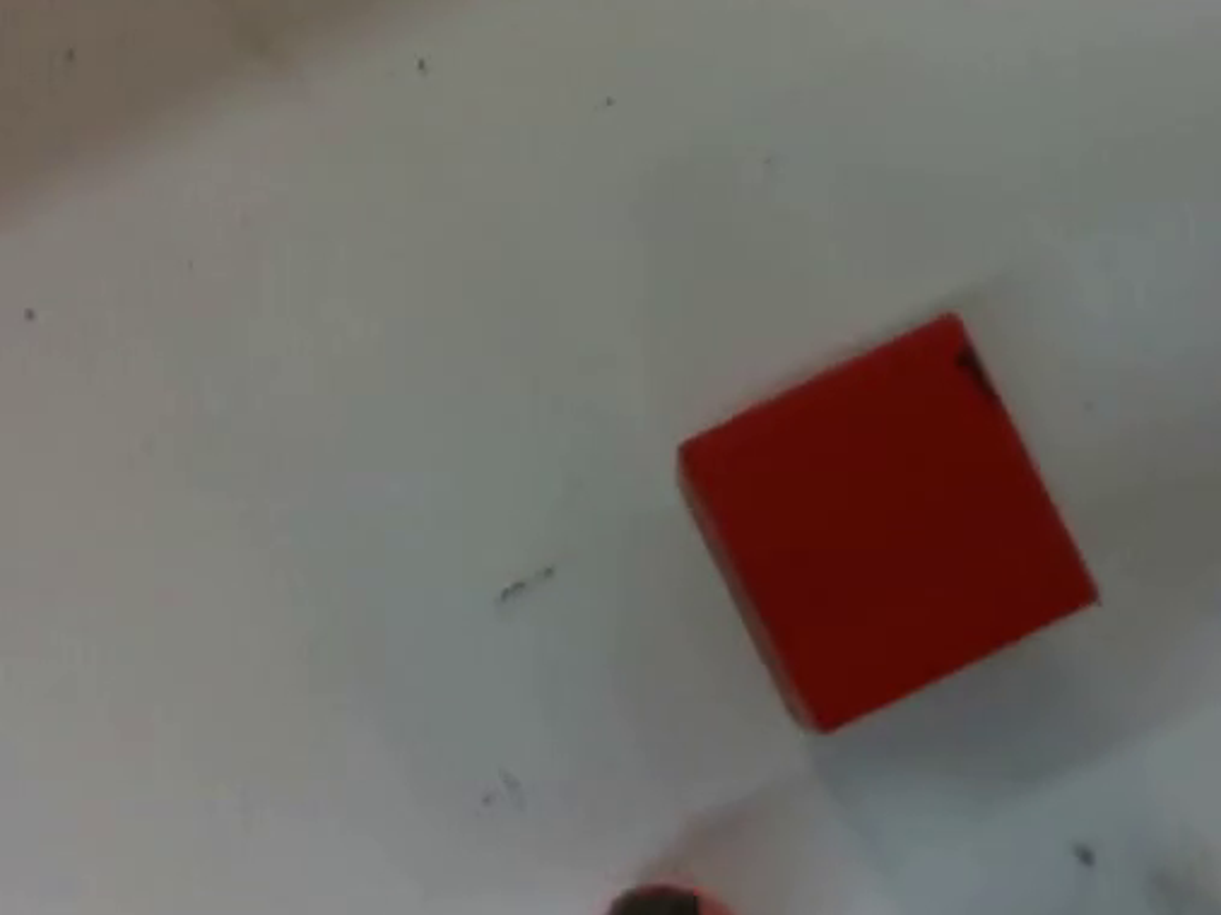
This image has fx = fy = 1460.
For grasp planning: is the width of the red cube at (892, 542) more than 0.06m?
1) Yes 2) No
2) No
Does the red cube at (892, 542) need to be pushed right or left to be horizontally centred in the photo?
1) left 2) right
1) left
